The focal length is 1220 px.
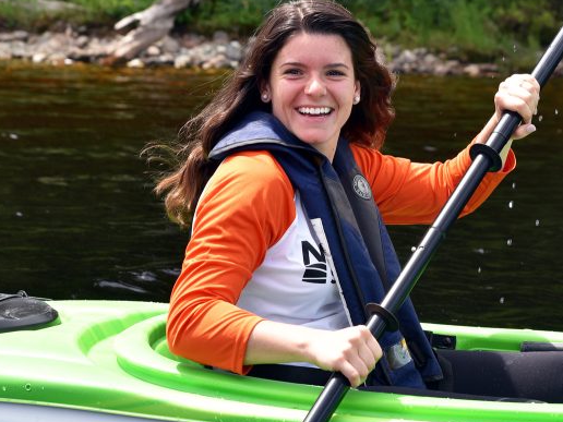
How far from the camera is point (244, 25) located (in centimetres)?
1502

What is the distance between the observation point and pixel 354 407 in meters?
2.69

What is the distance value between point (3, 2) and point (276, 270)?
521 inches

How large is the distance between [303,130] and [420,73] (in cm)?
1189

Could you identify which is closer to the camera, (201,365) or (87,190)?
(201,365)

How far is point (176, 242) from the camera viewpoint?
591 centimetres

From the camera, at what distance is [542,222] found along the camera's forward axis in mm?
6577

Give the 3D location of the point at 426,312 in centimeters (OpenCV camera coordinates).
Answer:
(58, 41, 493)

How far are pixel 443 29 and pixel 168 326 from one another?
13619 mm

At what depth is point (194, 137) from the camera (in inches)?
116

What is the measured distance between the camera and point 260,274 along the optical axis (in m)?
2.66

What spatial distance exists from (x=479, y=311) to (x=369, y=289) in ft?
7.78

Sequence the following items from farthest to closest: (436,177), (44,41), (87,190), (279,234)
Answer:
(44,41)
(87,190)
(436,177)
(279,234)

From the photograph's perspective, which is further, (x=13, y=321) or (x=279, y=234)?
(x=13, y=321)

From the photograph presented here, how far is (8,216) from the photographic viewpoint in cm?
617

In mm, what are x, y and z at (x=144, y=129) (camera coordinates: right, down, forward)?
(-1017, -608, 9029)

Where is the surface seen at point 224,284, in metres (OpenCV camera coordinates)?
(-0.12, 0.15, 2.53)

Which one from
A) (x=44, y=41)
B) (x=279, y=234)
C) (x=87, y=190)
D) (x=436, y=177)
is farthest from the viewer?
(x=44, y=41)

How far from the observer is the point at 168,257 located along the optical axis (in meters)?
5.60

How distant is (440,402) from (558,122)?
8273mm

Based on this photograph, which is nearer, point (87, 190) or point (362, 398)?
point (362, 398)

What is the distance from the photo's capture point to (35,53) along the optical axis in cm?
1395

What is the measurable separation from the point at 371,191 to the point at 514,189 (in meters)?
4.73
